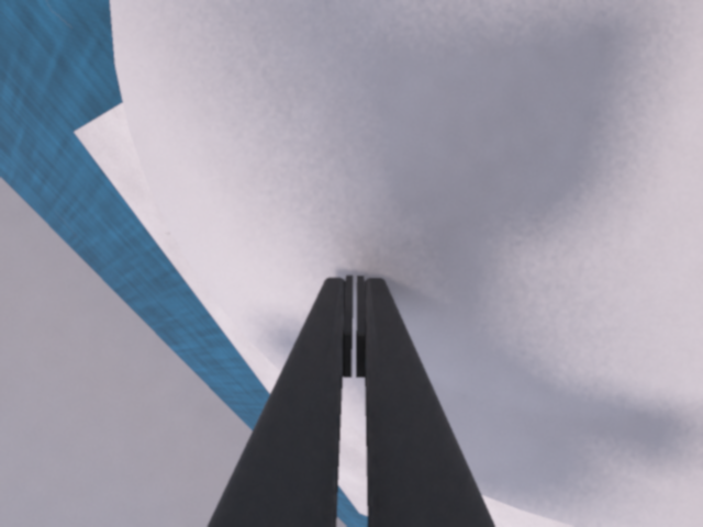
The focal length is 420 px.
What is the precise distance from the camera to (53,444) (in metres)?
0.441

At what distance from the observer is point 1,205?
452 mm

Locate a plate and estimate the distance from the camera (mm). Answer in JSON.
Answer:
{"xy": [464, 210], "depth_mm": 104}

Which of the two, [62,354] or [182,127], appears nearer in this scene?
[182,127]

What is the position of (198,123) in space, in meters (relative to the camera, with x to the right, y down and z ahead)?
(-0.044, -0.040, 0.119)

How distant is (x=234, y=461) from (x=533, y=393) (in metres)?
0.540

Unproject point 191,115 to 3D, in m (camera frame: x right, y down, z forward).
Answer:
(-0.045, -0.042, 0.118)

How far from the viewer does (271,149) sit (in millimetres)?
121

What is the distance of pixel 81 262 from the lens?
49.4 centimetres

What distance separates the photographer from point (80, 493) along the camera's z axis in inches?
17.65

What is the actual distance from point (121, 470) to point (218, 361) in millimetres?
325

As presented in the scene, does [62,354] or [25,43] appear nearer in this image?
[25,43]

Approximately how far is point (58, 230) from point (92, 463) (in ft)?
1.093

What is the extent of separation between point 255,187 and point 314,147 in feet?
0.091

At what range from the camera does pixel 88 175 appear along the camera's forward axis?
197mm

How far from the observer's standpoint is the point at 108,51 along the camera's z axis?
139 mm

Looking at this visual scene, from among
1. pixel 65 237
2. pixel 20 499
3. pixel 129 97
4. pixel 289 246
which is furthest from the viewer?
pixel 20 499

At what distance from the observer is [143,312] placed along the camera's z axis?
27.7cm
